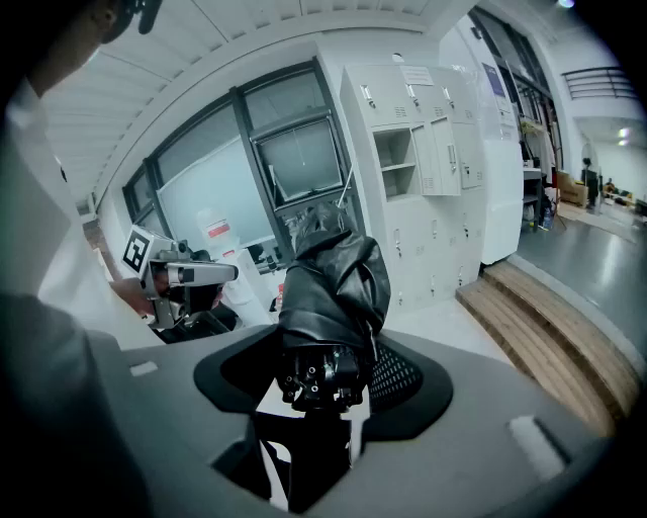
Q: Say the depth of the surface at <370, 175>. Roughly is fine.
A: 92 cm
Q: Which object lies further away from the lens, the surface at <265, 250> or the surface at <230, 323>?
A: the surface at <265, 250>
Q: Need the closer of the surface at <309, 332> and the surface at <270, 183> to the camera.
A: the surface at <309, 332>
